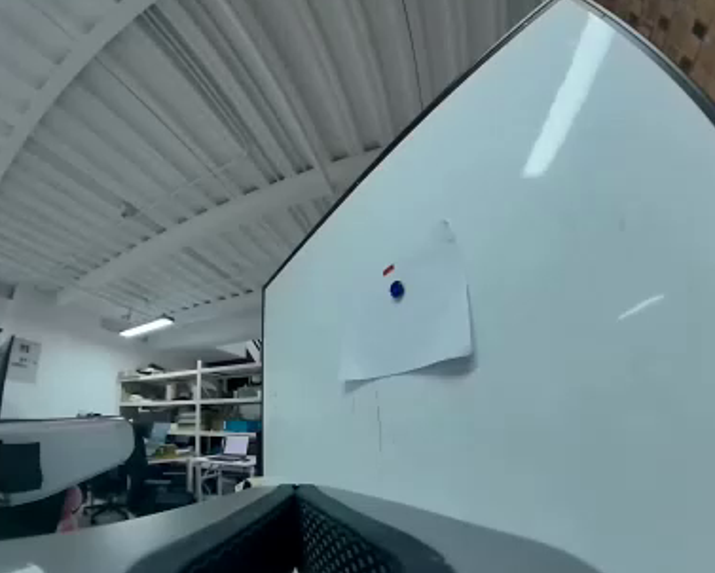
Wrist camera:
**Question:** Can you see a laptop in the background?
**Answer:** Yes, there is.

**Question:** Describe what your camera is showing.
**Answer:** A large whiteboard with something pinned to it fills the right side, with an office area of shelves and desks in the background under a white ribbed ceiling.

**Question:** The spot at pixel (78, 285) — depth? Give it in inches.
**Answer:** The depth is 98.5 in.

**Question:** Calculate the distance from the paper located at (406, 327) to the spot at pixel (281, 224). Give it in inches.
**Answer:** It comes to 89.2 in.

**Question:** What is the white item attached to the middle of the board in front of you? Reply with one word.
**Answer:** Paper

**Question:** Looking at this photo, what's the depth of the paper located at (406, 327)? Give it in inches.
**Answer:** It's roughly 18.2 in from the lens.

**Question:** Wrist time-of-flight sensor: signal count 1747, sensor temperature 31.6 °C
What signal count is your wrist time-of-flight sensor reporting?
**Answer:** The signal count is 1747.

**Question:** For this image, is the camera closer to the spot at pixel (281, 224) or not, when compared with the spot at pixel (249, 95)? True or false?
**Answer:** false

